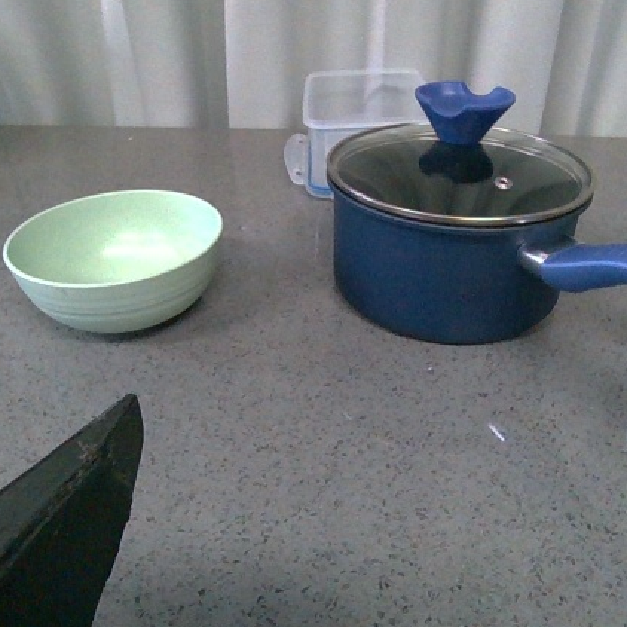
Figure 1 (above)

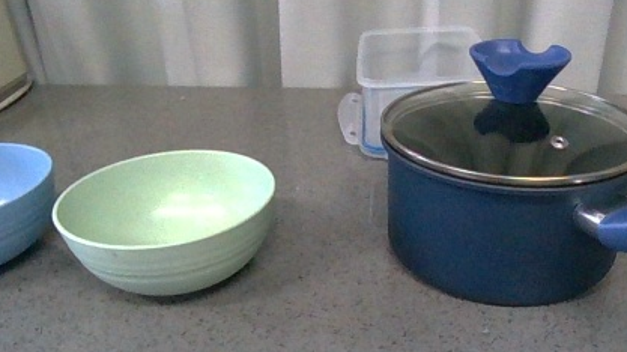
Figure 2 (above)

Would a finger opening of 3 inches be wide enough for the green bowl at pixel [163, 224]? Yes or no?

no

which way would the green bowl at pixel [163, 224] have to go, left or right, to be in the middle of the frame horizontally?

right

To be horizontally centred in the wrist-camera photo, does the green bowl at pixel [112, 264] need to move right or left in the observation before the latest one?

right

